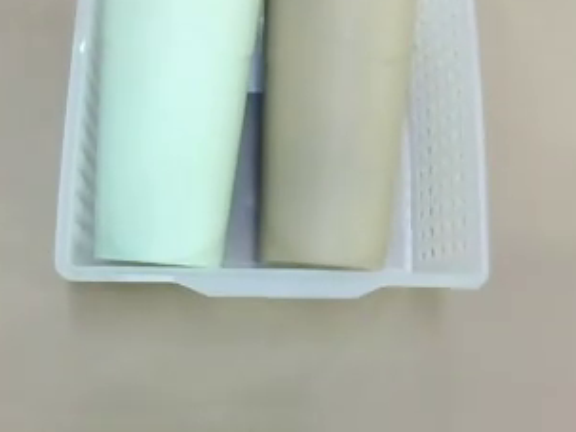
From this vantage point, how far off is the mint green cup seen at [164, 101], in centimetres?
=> 31.4 cm, roughly.
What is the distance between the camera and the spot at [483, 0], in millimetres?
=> 479 mm from the camera.
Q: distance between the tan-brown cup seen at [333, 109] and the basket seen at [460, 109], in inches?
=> roughly 3.0 in
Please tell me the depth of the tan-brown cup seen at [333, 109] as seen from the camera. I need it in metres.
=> Roughly 0.336 m.
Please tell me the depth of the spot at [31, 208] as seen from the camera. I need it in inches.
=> It's roughly 14.7 in from the lens.
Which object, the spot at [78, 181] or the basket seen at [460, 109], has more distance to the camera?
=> The basket seen at [460, 109] is further away.
